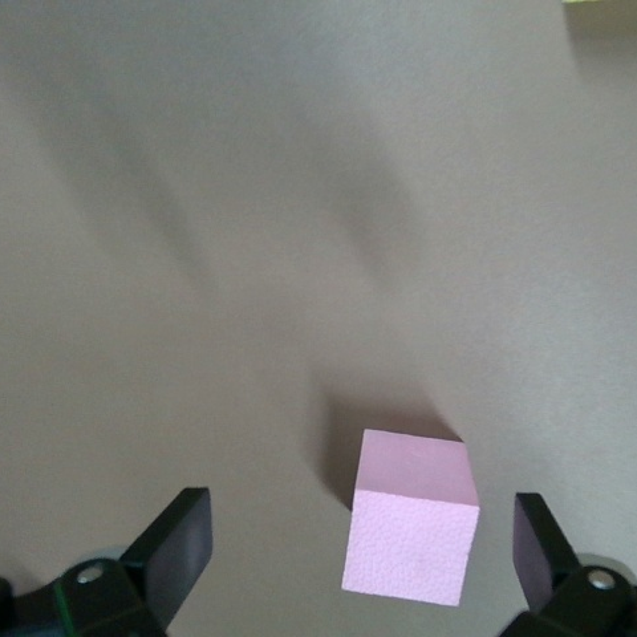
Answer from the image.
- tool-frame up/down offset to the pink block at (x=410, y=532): down by 4.5 centimetres
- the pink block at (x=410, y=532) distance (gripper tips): 9.1 centimetres
